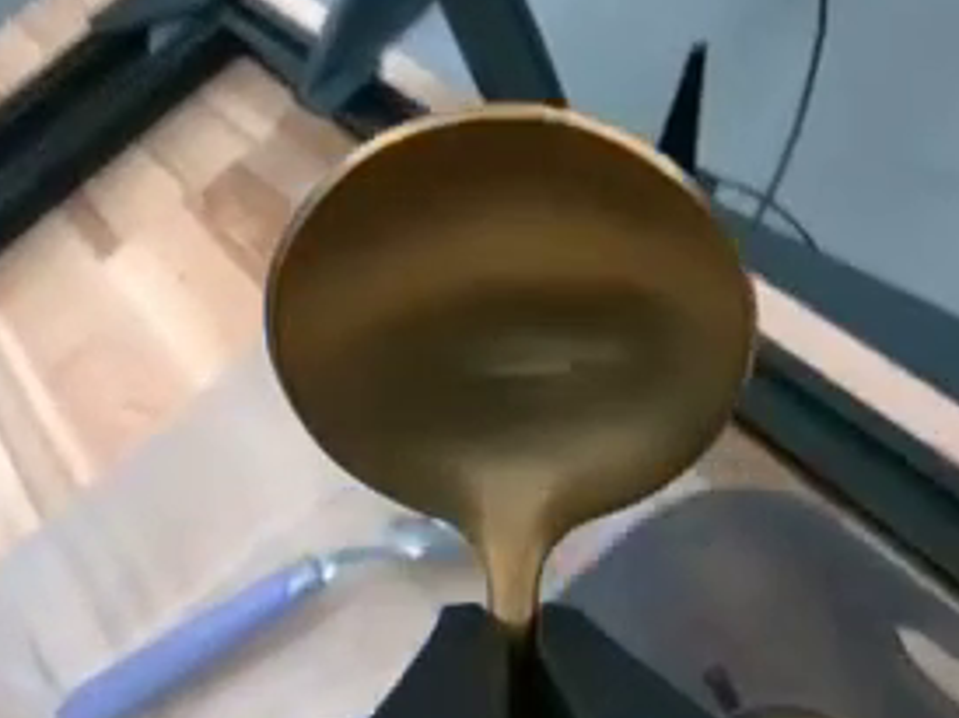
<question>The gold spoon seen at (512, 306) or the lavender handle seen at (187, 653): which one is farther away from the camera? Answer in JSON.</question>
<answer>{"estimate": "lavender handle"}</answer>
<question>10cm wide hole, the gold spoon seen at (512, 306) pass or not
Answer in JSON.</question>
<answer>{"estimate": true}</answer>
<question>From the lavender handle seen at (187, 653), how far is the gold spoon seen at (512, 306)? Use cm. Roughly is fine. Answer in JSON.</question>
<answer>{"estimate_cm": 25}</answer>
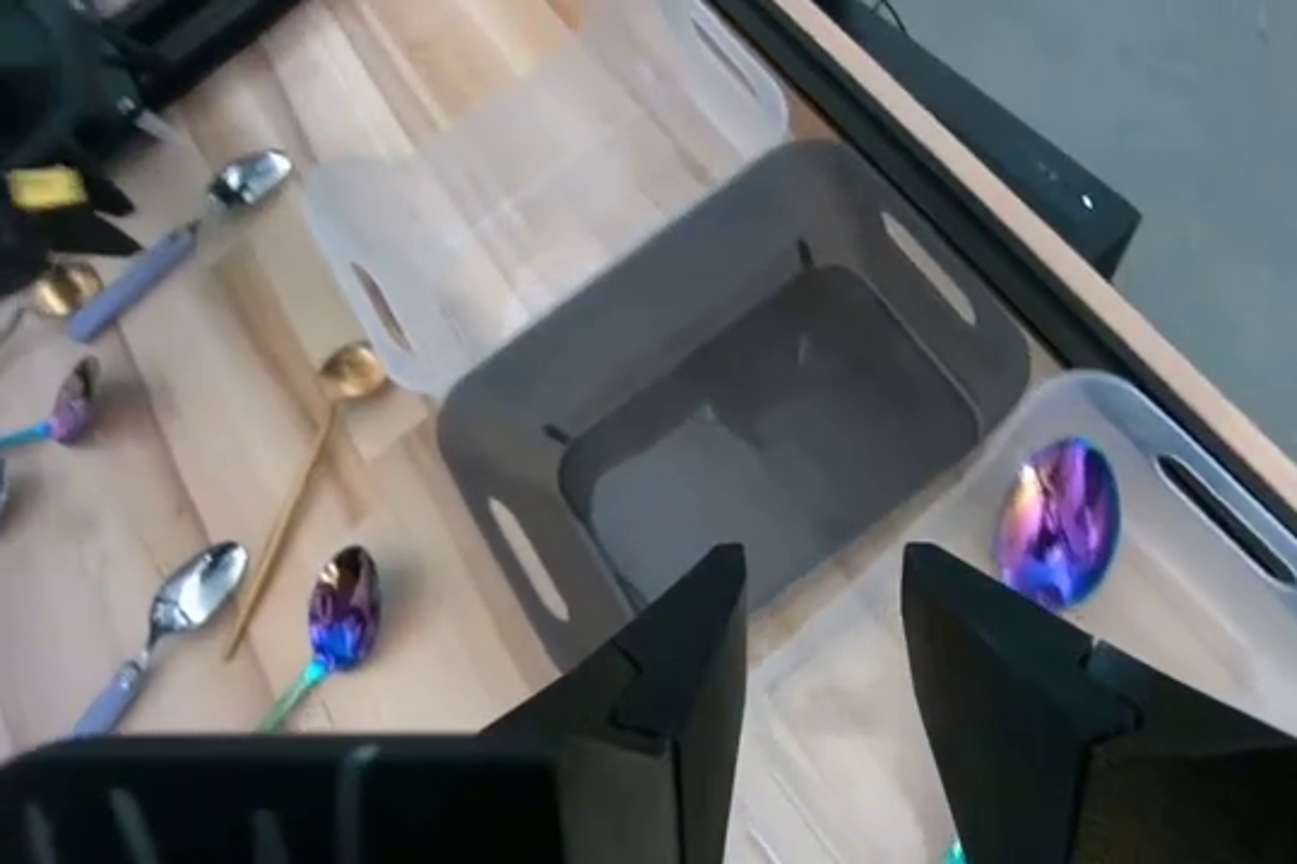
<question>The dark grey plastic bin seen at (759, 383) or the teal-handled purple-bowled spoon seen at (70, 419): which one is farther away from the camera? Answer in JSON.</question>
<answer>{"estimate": "teal-handled purple-bowled spoon"}</answer>
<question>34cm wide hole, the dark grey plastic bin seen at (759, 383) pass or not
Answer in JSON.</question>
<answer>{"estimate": true}</answer>
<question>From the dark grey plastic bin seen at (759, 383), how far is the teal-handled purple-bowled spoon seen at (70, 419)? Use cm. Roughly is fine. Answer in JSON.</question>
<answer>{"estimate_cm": 39}</answer>
